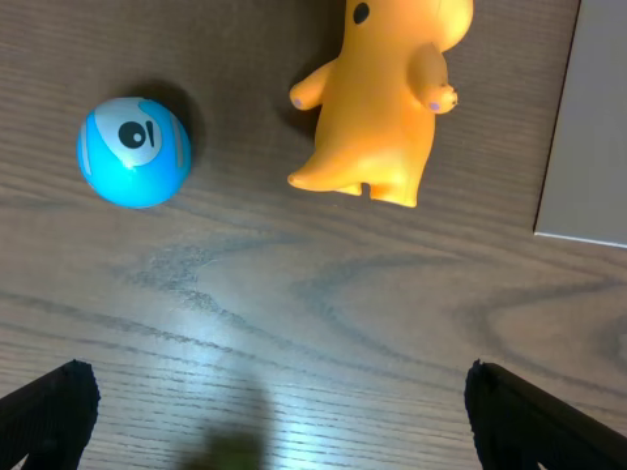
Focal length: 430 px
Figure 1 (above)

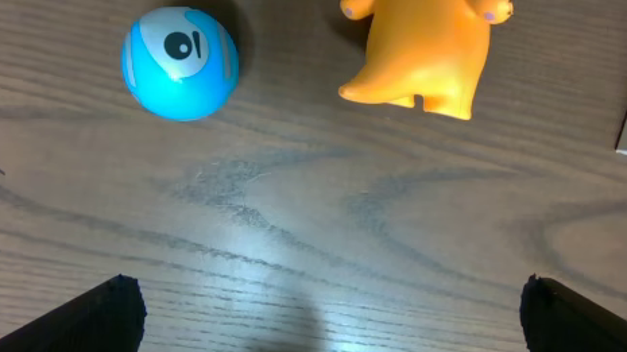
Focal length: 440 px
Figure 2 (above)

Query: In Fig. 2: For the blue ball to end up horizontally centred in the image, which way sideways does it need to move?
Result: Right.
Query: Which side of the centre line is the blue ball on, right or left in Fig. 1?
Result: Left.
